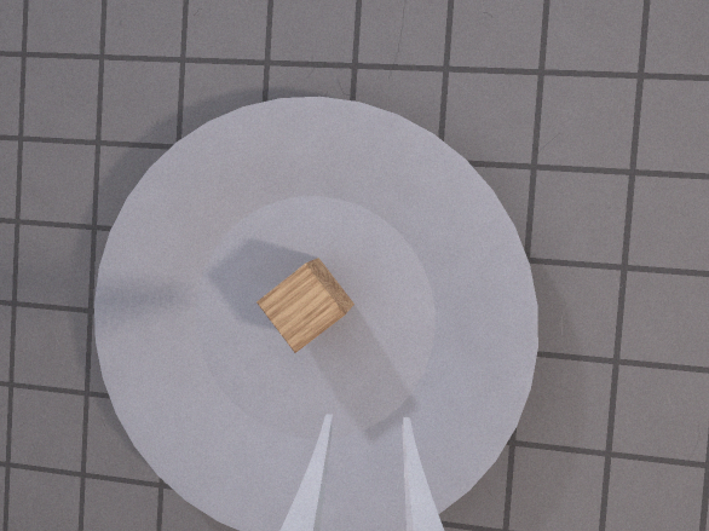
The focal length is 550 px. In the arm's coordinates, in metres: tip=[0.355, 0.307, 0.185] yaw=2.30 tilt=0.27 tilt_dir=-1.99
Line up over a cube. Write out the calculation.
Cube: pixel (305, 304)
Where the gripper would land: (391, 348)
Gap right in the picture ≈ -0.036 m
Gap up in the picture ≈ 0.024 m
Picture right, in the arm's axes = (cos(yaw), sin(yaw)) = (cos(2.30), sin(2.30)) = (-0.666, 0.746)
Picture up, in the arm's axes = (-sin(yaw), cos(yaw)) = (-0.746, -0.666)
Move = gap right · picture right + gap up · picture up = -0.036 · (-0.666, 0.746) + 0.024 · (-0.746, -0.666) = (0.006, -0.043) m
Target = tip + move = (0.355, 0.307) + (0.006, -0.043) = (0.361, 0.264) m
Distance to move = √(0.006² + (-0.043)²) = 0.043 m
Already lined up (within 0.02 m)? 0.043 ≥ 0.02, so no
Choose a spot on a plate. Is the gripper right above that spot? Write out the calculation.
Plate: pixel (369, 369)
Where the gripper would land: (391, 348)
Gap right in the picture ≈ -0.010 m
Gap up in the picture ≈ -0.011 m
Picture right, in the arm's axes = (cos(yaw), sin(yaw)) = (cos(2.30), sin(2.30)) = (-0.666, 0.746)
Picture up, in the arm's axes = (-sin(yaw), cos(yaw)) = (-0.746, -0.666)
Move = gap right · picture right + gap up · picture up = -0.010 · (-0.666, 0.746) + (-0.011) · (-0.746, -0.666) = (0.015, 0.000) m
Target = tip + move = (0.355, 0.307) + (0.015, 0.000) = (0.370, 0.307) m
Distance to move = √(0.015² + 0.000²) = 0.015 m
Lined up (within 0.02 m)? 0.015 < 0.02, so yes
